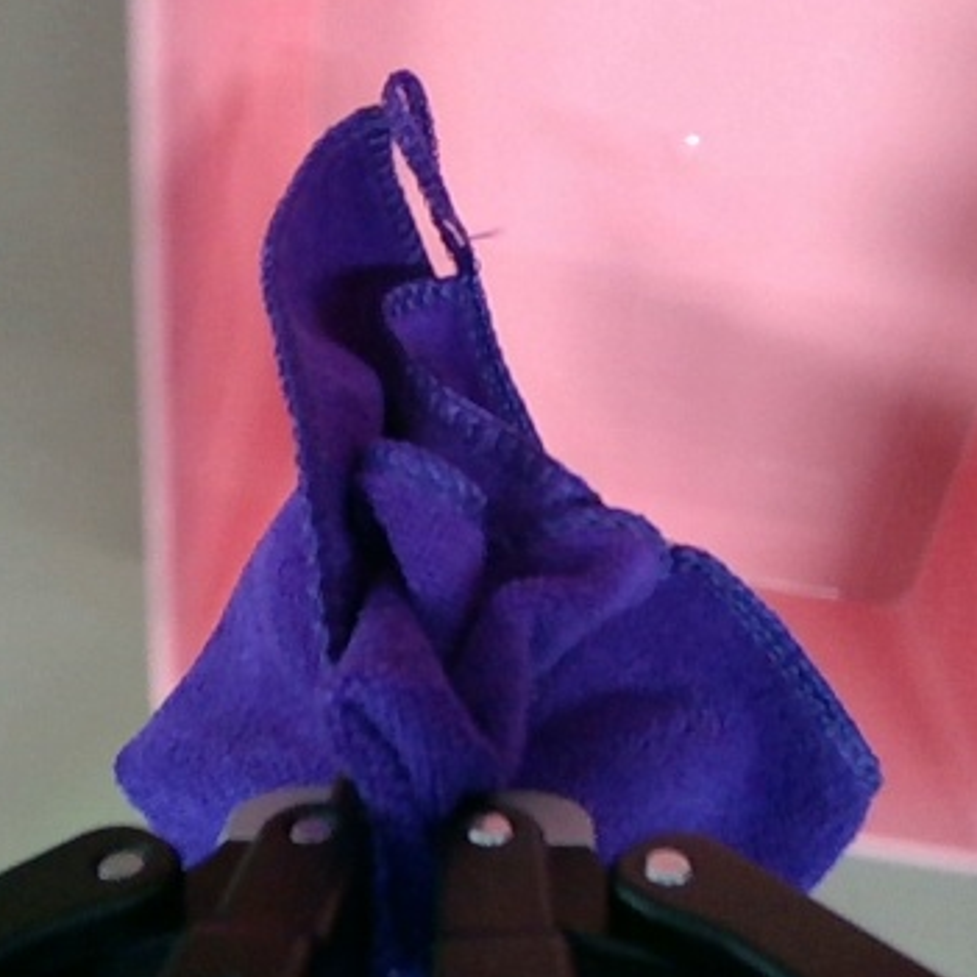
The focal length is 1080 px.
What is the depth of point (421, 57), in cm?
30.9
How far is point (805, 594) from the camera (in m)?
0.378
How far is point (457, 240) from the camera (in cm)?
20.1
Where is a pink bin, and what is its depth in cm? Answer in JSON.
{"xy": [903, 54], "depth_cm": 29.6}
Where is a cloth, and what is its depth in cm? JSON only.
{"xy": [446, 630], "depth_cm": 14.3}
